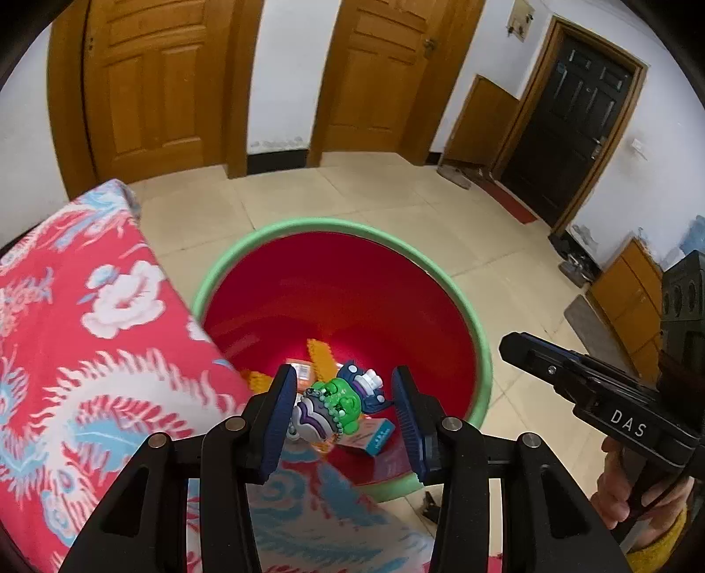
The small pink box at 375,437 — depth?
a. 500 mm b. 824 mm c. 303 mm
c
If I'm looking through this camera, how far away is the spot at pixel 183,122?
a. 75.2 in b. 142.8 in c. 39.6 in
c
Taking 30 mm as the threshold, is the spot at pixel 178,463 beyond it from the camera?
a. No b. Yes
b
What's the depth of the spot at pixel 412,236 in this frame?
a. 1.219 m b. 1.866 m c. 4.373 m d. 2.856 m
a
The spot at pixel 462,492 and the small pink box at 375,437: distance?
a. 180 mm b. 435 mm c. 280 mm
c
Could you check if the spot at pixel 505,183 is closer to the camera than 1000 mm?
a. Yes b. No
b
